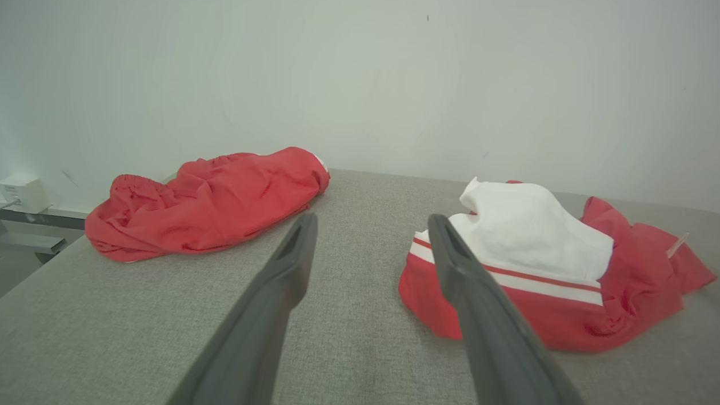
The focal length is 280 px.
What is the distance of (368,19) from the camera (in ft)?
1.721

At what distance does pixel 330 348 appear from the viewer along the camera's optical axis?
19.2 centimetres

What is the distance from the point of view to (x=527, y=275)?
0.642 feet

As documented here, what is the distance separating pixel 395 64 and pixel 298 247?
552mm

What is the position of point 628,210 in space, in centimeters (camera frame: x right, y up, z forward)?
(42.0, -1.2, 41.5)

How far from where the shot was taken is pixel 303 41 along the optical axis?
54.5 centimetres

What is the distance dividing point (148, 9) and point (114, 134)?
0.294 metres

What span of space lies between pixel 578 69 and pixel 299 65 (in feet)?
1.819

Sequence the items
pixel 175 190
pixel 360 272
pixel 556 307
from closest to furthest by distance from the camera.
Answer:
pixel 556 307 < pixel 360 272 < pixel 175 190

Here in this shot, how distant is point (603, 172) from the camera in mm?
631

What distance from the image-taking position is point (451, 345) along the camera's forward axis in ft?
0.647

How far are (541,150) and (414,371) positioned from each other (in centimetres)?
61.4

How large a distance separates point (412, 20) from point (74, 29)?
2.245ft

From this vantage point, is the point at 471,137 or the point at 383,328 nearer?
the point at 383,328

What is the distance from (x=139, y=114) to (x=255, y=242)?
56.9 cm

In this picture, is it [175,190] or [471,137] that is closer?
[175,190]

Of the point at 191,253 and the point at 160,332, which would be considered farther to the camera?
the point at 191,253

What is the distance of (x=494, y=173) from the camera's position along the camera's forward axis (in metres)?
0.644

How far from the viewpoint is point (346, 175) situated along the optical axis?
0.446 m

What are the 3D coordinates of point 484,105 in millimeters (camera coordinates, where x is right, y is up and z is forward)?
(259, 202, 581)

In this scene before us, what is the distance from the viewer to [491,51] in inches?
21.15

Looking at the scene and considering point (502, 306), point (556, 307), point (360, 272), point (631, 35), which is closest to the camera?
point (502, 306)

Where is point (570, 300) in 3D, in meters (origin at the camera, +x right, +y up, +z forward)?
(0.153, -0.071, 0.193)
